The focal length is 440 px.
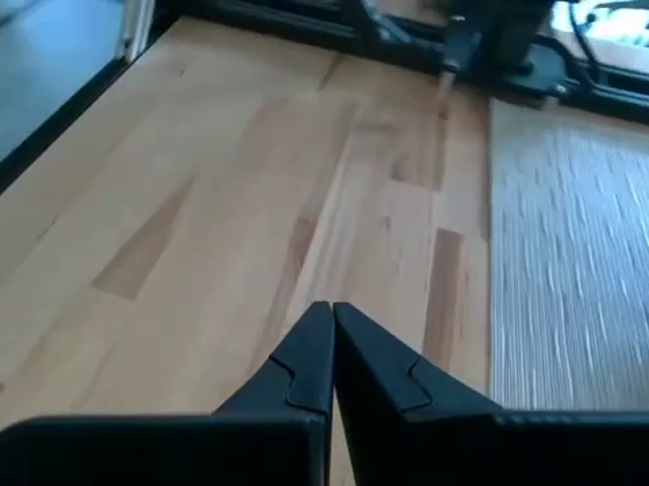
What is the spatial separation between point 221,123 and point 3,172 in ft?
0.596

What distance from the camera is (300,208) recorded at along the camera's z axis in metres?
0.348

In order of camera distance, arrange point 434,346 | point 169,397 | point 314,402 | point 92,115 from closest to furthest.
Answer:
1. point 314,402
2. point 169,397
3. point 434,346
4. point 92,115

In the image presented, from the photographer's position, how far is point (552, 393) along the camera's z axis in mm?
281

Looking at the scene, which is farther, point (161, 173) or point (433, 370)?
point (161, 173)

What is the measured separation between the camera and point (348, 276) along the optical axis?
31.4 centimetres

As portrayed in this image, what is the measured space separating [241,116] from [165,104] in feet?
0.240

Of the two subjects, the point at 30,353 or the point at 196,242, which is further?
the point at 196,242

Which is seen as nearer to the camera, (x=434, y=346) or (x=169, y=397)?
(x=169, y=397)

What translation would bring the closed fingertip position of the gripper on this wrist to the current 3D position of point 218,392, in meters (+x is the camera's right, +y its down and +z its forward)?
(-0.065, 0.068, 0.143)

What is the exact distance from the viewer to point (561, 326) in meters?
0.313

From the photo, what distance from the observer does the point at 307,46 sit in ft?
1.644

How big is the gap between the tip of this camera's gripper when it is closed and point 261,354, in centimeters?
17.3

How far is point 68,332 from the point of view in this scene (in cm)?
25.9

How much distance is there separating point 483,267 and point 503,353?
6.7 centimetres

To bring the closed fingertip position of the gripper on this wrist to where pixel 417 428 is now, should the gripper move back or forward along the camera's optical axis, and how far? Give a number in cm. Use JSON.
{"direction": "back", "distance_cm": 5.5}

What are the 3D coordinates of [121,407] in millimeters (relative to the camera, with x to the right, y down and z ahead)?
(-115, 93, 239)

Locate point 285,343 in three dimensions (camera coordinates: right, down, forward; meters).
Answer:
(-0.007, 0.019, 0.081)

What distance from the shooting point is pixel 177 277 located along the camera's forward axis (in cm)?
29.4

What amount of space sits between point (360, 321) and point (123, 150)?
0.335 meters

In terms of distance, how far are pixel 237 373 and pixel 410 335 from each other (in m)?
0.114

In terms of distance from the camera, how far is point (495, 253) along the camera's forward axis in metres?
0.345

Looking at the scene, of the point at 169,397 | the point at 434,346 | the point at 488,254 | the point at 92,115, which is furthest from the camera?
the point at 92,115

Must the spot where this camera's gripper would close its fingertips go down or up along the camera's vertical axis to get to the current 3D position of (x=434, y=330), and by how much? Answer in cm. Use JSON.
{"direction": "down", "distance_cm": 3.9}

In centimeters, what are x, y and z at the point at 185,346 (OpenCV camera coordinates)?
(-8.6, 6.4, 26.6)

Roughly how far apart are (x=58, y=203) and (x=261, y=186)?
15.5 cm

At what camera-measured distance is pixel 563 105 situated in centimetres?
48.5
